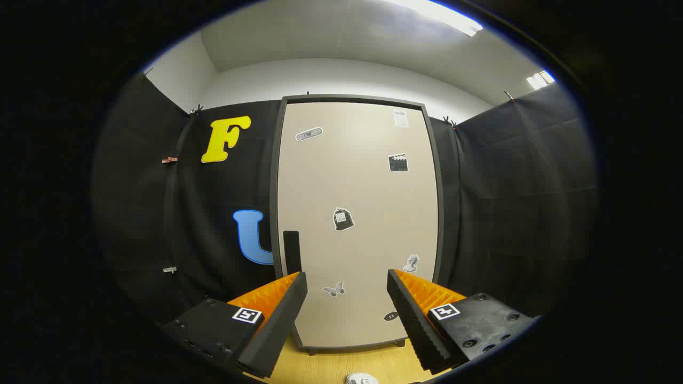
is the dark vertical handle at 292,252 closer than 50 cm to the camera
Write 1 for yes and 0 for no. 1
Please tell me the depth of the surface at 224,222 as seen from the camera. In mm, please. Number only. 686
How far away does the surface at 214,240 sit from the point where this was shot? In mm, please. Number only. 660
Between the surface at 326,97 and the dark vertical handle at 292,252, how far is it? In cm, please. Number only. 40.5
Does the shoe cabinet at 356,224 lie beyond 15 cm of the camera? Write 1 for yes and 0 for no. 1
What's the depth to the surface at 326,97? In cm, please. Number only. 35.3
